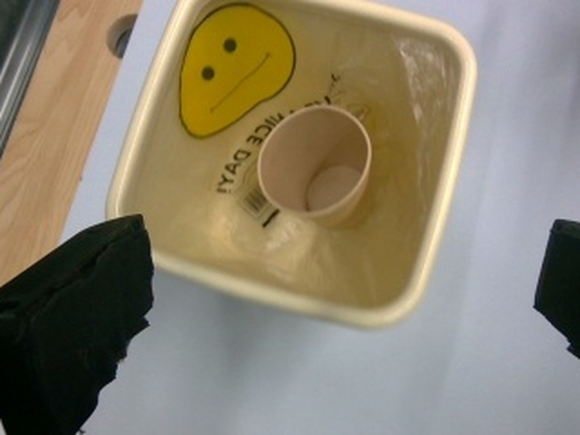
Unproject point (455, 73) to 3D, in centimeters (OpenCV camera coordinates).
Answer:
(8.2, -7.1, 18.9)

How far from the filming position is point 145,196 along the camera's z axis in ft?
0.70

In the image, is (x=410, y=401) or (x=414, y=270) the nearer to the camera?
(x=414, y=270)

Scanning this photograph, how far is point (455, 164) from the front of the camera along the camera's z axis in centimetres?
18.2

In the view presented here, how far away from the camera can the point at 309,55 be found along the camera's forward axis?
23.1 cm

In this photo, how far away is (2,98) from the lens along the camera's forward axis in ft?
3.78

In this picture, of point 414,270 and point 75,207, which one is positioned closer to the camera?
point 414,270

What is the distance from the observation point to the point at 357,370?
1.014 feet

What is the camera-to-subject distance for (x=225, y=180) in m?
0.28

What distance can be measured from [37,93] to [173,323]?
273 mm

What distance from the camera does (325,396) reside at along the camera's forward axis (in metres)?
0.31

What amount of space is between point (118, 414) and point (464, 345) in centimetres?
28.3

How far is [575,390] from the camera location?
291mm

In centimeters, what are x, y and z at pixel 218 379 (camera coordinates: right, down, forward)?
(-5.7, 13.1, 31.9)

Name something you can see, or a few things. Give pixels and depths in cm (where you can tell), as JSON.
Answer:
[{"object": "tan paper cup", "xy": [314, 165]}, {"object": "yellow smiley-face sticker", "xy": [234, 69], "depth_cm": 23.7}, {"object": "clear plastic liner", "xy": [415, 116]}]

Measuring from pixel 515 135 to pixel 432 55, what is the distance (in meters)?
0.18

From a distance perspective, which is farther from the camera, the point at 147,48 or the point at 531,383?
the point at 147,48

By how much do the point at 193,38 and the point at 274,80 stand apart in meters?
0.05
